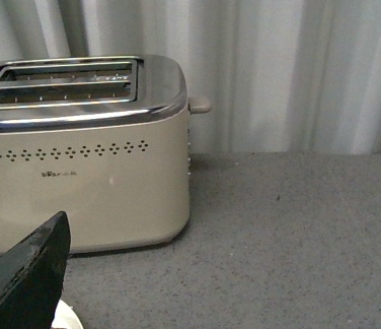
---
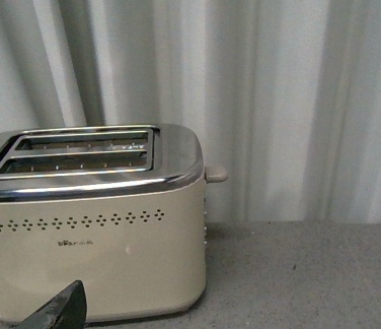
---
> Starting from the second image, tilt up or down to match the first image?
Down.
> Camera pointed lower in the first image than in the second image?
Yes.
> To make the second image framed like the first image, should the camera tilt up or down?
Down.
